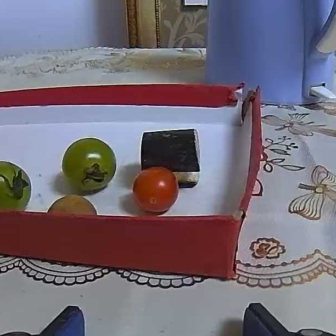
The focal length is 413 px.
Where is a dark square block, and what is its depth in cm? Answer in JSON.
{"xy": [170, 154], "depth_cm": 24.4}
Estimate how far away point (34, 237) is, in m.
0.20
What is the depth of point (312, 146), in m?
0.31
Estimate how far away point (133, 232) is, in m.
0.18
